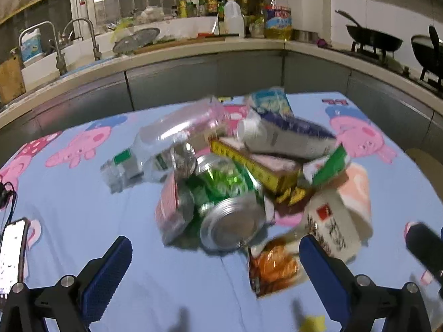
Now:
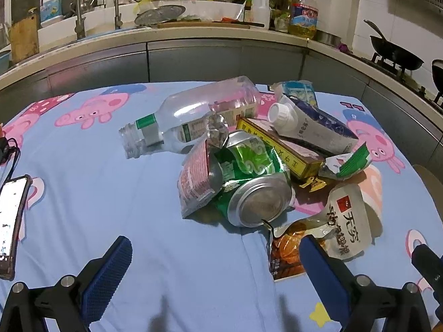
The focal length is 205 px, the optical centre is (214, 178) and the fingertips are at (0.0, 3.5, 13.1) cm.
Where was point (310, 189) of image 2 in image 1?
[289, 201]
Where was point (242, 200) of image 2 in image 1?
[212, 226]
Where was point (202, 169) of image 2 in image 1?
[171, 199]
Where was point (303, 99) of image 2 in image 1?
[274, 108]
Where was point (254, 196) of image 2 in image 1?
[224, 220]
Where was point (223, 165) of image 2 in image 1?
[195, 191]
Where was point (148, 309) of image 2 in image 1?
out of view
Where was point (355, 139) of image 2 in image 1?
[333, 140]
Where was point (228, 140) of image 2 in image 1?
[196, 167]
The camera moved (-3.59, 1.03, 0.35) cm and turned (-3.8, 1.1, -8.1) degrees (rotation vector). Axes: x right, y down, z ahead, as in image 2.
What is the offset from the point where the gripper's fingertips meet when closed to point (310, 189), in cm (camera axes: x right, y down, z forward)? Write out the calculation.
Same point in image 1: (289, 201)
Lens distortion: too large to triangulate
Estimated depth: about 22.8 cm
Right of the camera: about 11.6 cm
Down from the camera: about 1.4 cm
Offset = (right, down, depth) - fingertips = (11.6, 1.4, 22.8) - (0.0, 3.5, 13.1) = (11.6, -2.1, 9.7) cm
Between the fingers? no
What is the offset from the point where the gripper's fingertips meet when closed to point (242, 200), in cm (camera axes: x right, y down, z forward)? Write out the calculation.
Same point in image 1: (212, 226)
Lens distortion: small
With the camera's turn undone = (212, 226) rotated by (3.8, -1.1, 8.1) degrees = (202, 211)
Parallax in x = 202 - 242 = -40 px
Pixels from centre = 202 - 214 = -12 px
Depth = (focal length * move right - pixels from centre * move ahead) / parallax = (205 * (-3.59) - (-12) * 0.35) / (-40) = (-735.95 - (-4.2)) / (-40) = -731.75 / (-40) = 18.3 cm
Right of the camera = (x - centre x) * depth / focal length = (242 - 214) * 18.3 / 205 = 2.5 cm
Down from the camera = (y - centre y) * depth / focal length = (200 - 178) * 18.3 / 205 = 2.0 cm
Offset = (right, down, depth) - fingertips = (2.5, 2.0, 18.3) - (0.0, 3.5, 13.1) = (2.5, -1.5, 5.2) cm
Between the fingers? no
